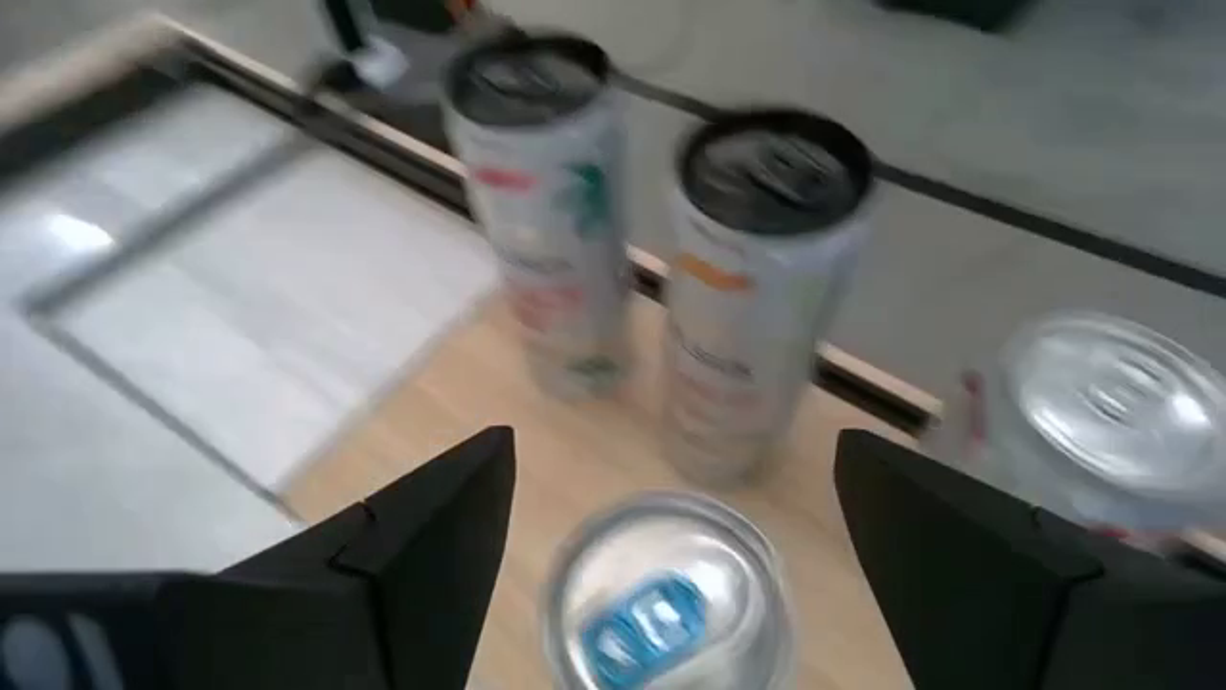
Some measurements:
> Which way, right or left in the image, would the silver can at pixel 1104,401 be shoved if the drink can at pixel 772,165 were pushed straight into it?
right
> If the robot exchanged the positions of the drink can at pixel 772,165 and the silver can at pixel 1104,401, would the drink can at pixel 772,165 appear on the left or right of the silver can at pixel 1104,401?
right
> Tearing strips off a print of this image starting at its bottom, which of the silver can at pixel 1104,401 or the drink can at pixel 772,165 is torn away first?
the silver can
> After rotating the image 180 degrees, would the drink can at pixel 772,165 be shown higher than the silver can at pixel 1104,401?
no
